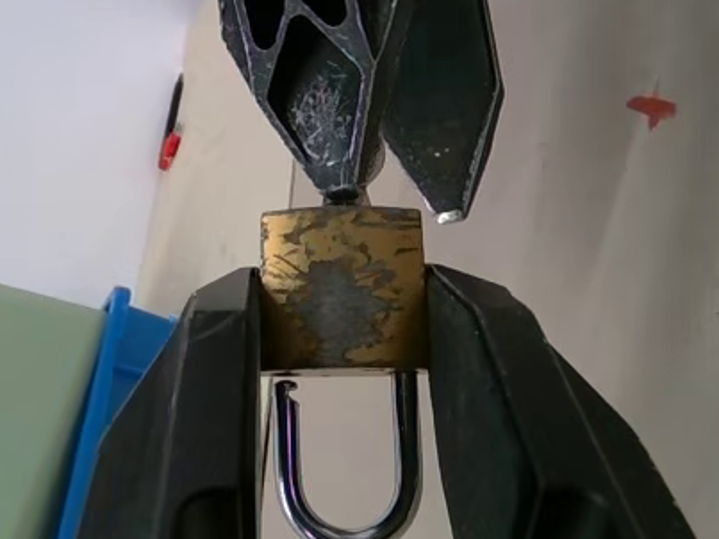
Tell me how far into the scene the brass padlock near 338,286 sits, measured from the camera.
A: 0.054 meters B: 0.282 meters C: 0.163 meters D: 0.094 meters

D

whether point 593,298 is farther from the viewer than point 291,116
A: No B: Yes

B

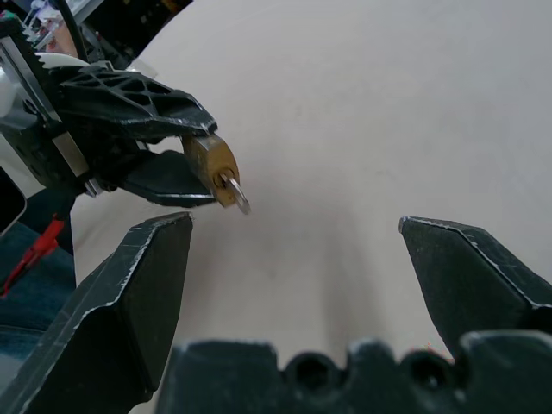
Tell me how far into the scene the padlock near 214,168 sits, measured from the camera.
A: 0.116 meters B: 0.059 meters C: 0.439 meters D: 0.225 meters

A

whether point 408,101 is farther from the viewer than point 445,152
A: Yes B: No

A

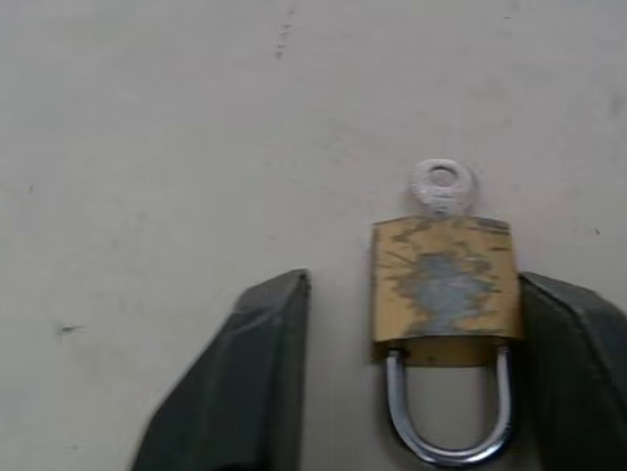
Tell me how far into the scene the key near 442,184 sits, measured from the camera.
A: 0.017 meters B: 0.031 meters C: 0.113 meters D: 0.060 meters

C

